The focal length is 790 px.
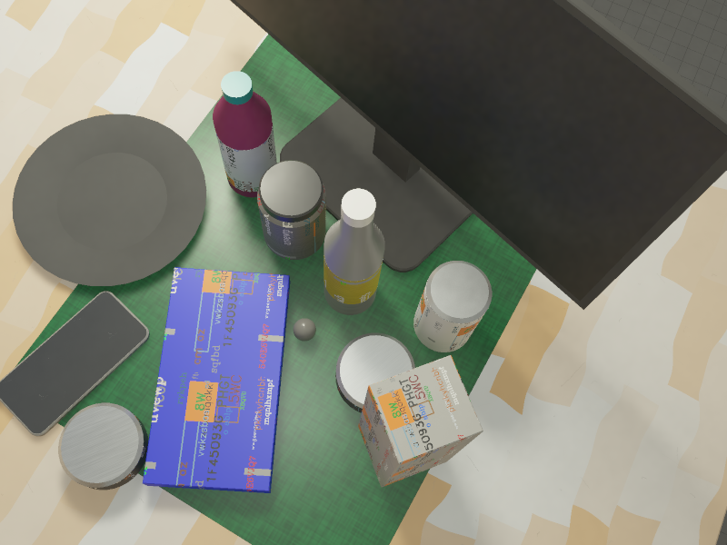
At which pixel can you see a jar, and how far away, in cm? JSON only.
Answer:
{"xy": [293, 209], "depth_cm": 80.9}

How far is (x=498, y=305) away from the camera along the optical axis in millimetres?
910

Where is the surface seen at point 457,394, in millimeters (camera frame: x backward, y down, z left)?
(-660, 102, -78)

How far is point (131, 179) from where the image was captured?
0.938 metres

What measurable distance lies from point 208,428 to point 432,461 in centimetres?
23.5

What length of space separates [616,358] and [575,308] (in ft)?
0.235

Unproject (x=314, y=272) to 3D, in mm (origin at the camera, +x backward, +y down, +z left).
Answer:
(-913, 1, 56)

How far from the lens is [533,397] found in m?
0.875

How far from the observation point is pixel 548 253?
0.789 meters

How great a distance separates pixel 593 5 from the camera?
2.215 meters

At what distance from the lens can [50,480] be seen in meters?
0.821

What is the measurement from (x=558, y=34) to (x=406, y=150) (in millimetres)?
321

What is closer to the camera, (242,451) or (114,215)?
(242,451)

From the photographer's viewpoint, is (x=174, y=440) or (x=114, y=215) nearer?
(x=174, y=440)

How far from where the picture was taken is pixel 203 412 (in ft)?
2.712

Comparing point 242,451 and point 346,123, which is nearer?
point 242,451

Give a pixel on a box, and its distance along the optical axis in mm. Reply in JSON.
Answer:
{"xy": [219, 381], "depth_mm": 839}

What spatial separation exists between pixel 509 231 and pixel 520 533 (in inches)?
12.38

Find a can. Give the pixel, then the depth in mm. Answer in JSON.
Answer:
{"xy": [103, 446], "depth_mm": 801}

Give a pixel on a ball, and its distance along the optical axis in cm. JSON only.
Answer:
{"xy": [304, 329], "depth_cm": 86.3}

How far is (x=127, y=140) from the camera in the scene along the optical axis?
3.117ft
